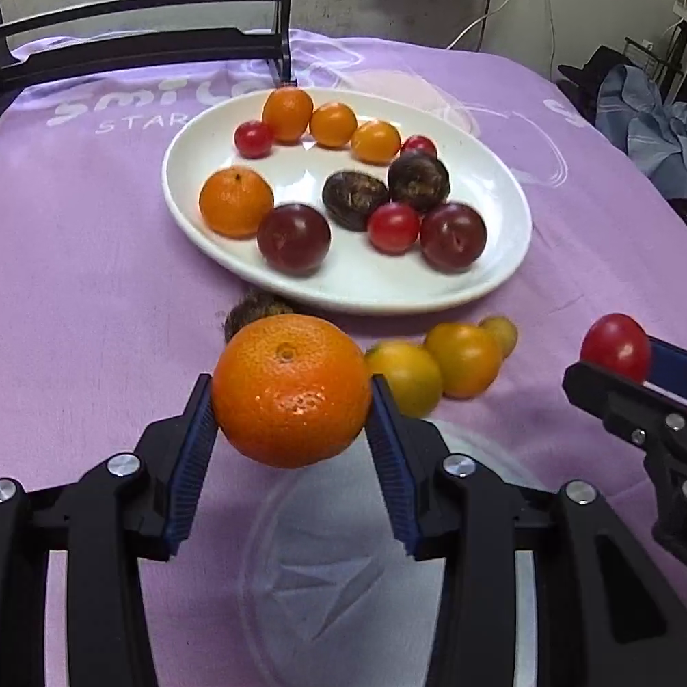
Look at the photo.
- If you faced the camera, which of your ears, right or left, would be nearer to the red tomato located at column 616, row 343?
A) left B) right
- A) left
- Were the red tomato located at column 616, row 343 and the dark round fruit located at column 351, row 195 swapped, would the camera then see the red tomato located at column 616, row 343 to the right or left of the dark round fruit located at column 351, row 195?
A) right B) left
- B) left
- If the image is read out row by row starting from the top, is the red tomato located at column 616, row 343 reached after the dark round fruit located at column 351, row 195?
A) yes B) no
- A) yes
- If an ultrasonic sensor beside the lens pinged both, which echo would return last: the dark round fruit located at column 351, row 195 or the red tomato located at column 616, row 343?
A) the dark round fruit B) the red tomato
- A) the dark round fruit
